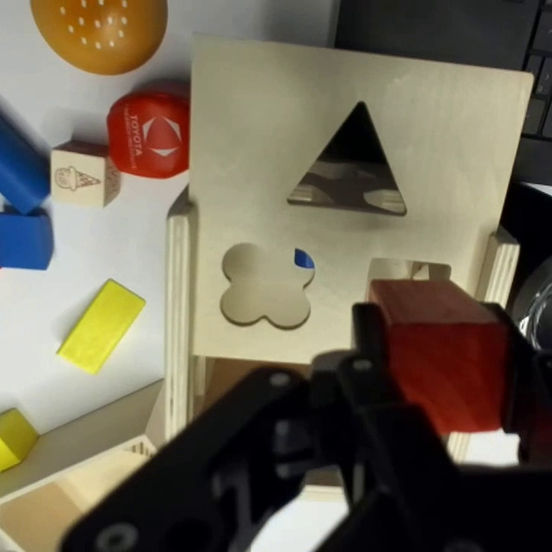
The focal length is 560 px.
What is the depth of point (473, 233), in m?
0.228
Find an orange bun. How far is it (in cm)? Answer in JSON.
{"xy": [105, 33], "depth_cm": 29.5}
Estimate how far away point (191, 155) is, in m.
0.210
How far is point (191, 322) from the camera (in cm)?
22.9
